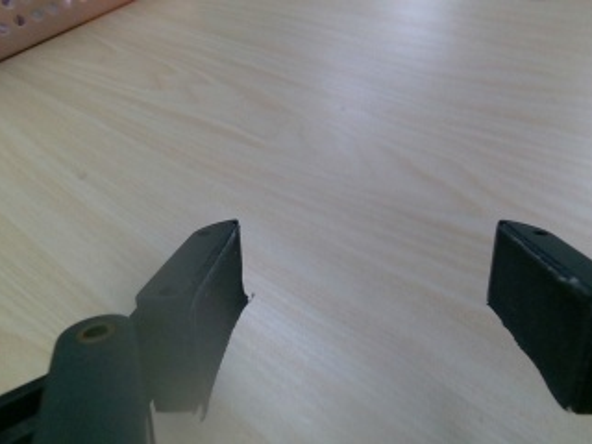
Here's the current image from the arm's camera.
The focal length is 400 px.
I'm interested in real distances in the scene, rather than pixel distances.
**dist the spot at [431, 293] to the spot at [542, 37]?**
0.23 m.

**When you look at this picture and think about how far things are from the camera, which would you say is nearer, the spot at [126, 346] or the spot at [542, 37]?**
The spot at [126, 346].

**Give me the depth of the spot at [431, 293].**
0.16 m.

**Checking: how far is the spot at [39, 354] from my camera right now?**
0.17 m.

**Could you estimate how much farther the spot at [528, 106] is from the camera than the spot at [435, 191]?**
0.03 m.

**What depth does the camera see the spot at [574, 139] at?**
0.20 m.

